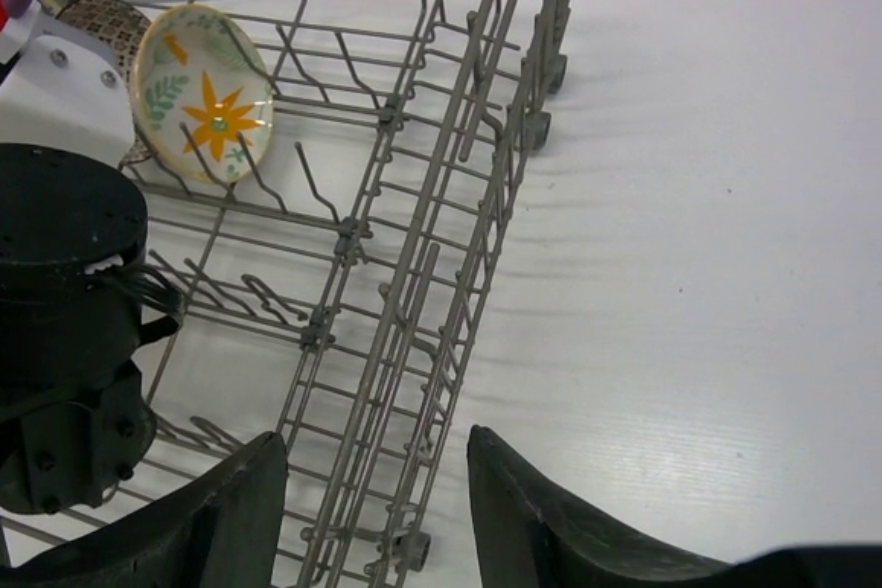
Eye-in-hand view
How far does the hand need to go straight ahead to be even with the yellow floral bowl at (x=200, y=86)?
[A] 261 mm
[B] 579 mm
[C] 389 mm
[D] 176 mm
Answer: [C] 389 mm
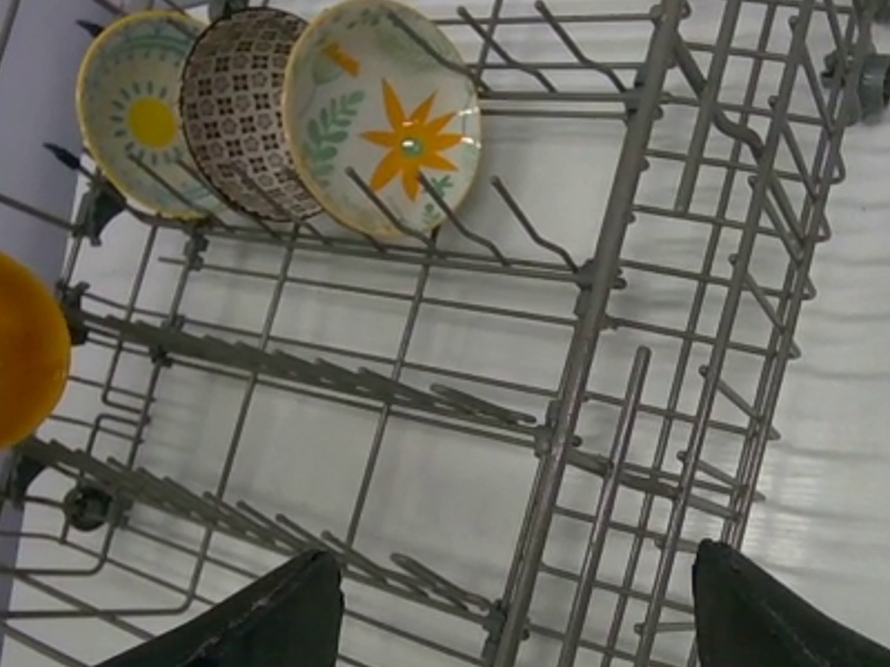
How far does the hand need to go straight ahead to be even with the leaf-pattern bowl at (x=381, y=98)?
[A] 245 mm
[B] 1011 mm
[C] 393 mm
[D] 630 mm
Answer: [C] 393 mm
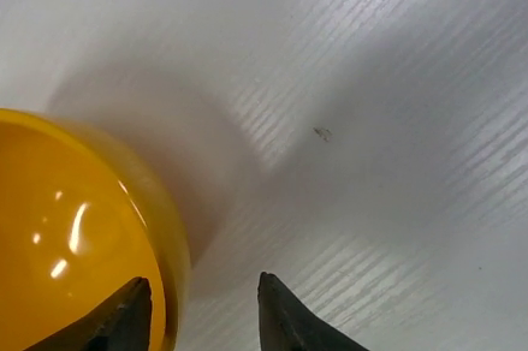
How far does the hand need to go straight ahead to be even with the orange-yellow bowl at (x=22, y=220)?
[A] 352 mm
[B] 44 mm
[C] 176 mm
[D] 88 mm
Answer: [B] 44 mm
